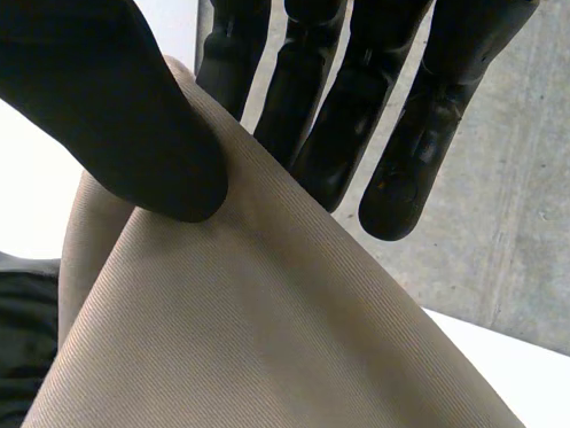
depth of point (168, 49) 79.2 centimeters.
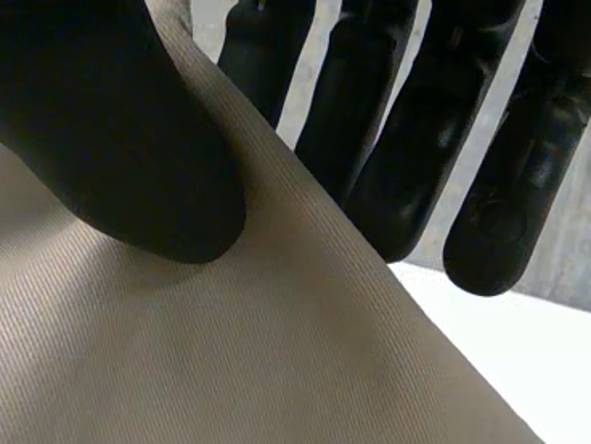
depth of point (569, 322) 49.4 centimeters.
